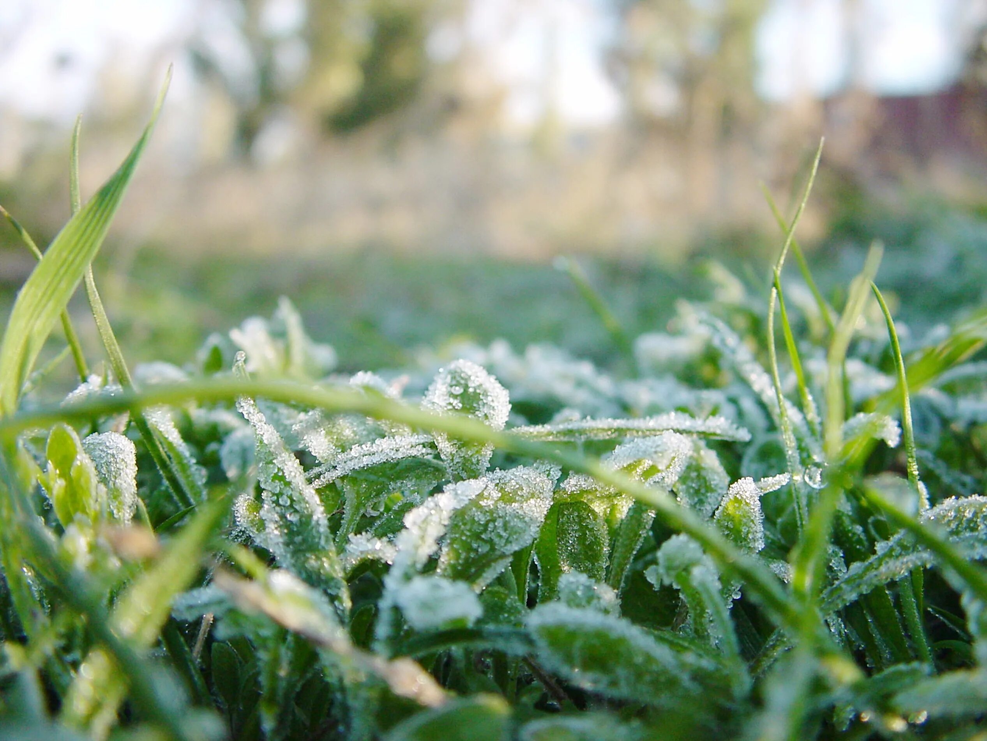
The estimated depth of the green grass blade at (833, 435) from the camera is 90 millimetres.
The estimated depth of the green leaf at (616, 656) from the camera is 95 millimetres.
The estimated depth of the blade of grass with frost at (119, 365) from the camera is 115 millimetres.
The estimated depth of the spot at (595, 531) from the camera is 116 millimetres.
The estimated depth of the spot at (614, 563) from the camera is 116 millimetres.
